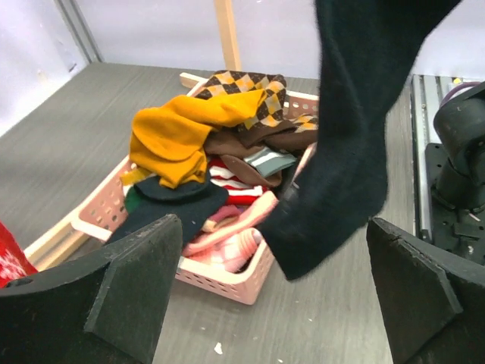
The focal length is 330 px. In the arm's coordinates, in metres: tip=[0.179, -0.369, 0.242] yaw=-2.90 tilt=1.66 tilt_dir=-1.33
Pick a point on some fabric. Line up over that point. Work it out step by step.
Fabric: at (374, 30)
Going straight down, the gripper lands at: (273, 223)
Gap right in the image ≈ 0.039 m
Gap up in the image ≈ 0.017 m
Image right, in the arm's axes = (cos(yaw), sin(yaw)) = (cos(-2.90), sin(-2.90)) = (-0.971, -0.239)
Image up, in the arm's axes = (-sin(yaw), cos(yaw)) = (0.239, -0.971)
Move = gap right * image right + gap up * image up = 0.039 * (-0.971, -0.239) + 0.017 * (0.239, -0.971) = (-0.034, -0.026) m
New position = tip + move = (0.179, -0.369) + (-0.034, -0.026) = (0.145, -0.395) m
Distance to move = sqrt((-0.034)^2 + (-0.026)^2) = 0.043 m
Lined up to begin with (within 0.02 m)? 0.043 >= 0.02, so no
